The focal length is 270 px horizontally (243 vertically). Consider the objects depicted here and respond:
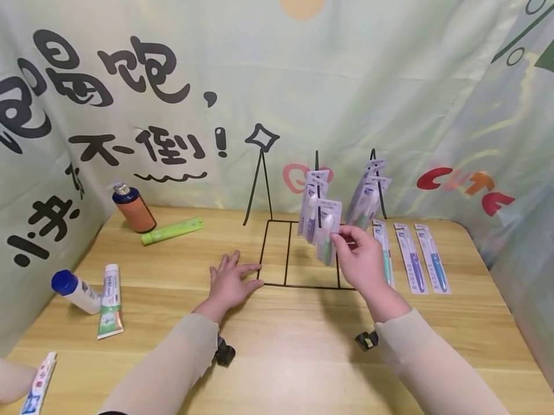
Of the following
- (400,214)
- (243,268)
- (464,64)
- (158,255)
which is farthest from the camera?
(400,214)

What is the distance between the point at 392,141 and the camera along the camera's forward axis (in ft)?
1.774

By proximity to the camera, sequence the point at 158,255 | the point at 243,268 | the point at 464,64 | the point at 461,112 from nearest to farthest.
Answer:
the point at 464,64, the point at 461,112, the point at 243,268, the point at 158,255

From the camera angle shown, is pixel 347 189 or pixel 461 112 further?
pixel 347 189

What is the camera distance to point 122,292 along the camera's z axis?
623 mm

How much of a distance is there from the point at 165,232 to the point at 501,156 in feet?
2.676

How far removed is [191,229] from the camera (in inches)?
29.25

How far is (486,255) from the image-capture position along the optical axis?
66.1 cm

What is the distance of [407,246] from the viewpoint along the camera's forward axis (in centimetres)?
68.5

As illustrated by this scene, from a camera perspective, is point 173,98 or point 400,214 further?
point 400,214

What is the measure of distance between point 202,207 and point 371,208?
498mm

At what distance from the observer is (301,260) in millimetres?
674

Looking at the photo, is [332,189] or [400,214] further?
[400,214]

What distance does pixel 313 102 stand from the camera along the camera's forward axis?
19.30 inches

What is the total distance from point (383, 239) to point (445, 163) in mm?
259

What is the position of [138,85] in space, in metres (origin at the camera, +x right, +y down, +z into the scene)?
(-0.246, -0.242, 0.508)

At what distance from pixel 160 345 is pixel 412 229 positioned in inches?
25.67

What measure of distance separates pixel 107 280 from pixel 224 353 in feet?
1.048

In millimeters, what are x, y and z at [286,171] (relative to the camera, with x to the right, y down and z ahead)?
(23, -94, 643)

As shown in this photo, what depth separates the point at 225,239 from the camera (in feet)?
2.367

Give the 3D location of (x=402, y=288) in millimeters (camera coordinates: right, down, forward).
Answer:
(291, 208, 606)

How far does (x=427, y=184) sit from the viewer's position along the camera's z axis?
0.639 meters

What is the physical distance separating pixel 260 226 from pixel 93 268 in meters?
0.398
